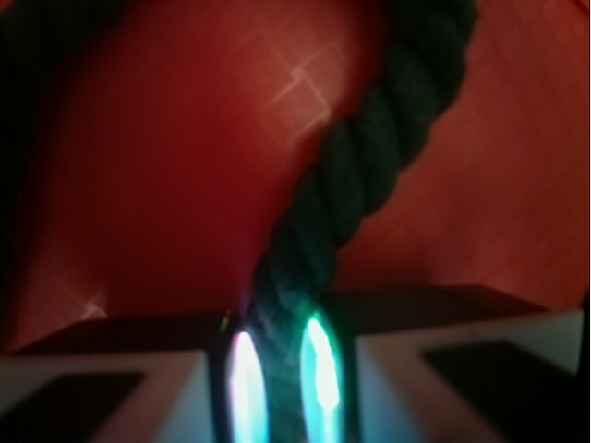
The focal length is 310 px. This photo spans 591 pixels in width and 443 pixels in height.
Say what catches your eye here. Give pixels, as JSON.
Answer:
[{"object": "green rope", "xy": [360, 184]}]

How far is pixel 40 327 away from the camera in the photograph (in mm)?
56

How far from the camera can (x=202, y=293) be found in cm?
5.7
